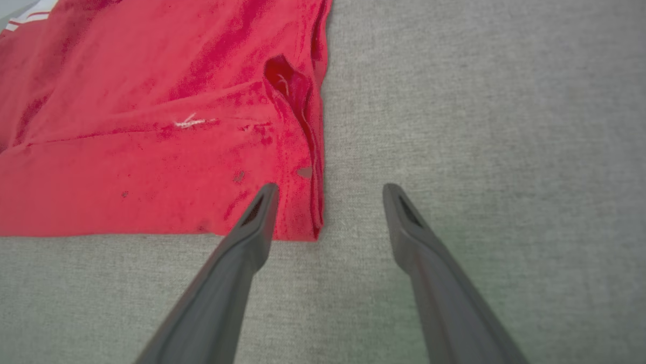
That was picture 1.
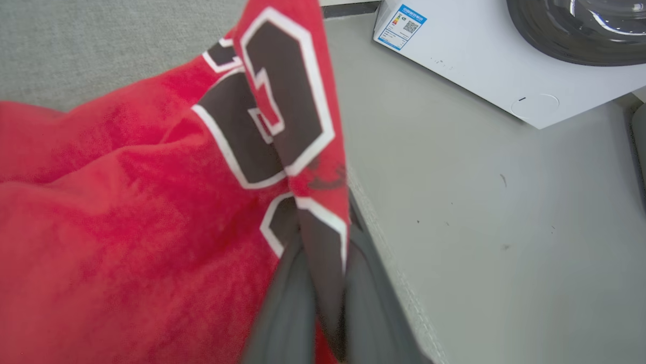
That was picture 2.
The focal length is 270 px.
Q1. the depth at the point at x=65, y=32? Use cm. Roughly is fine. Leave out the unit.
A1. 12

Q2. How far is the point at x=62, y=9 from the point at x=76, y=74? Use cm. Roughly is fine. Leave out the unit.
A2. 4

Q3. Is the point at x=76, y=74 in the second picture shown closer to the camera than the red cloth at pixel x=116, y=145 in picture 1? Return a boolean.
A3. true

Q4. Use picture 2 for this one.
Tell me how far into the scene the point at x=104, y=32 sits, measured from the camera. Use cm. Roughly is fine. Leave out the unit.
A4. 13

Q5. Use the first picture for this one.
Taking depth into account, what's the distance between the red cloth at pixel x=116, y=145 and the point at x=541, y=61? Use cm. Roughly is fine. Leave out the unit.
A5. 25

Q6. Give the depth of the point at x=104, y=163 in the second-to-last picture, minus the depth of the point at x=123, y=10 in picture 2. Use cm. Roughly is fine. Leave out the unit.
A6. 4

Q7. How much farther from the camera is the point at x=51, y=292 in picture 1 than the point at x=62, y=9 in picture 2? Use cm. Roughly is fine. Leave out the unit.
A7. 4

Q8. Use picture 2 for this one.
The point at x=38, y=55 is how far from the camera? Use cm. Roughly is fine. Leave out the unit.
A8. 11

